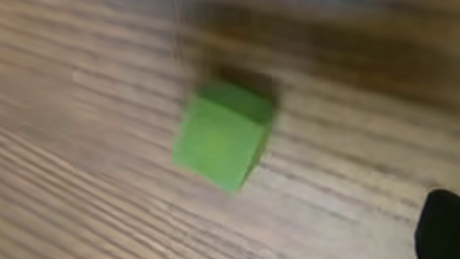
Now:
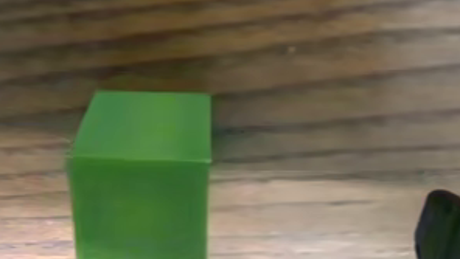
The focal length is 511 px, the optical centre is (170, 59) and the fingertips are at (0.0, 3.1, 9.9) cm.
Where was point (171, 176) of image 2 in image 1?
[239, 128]
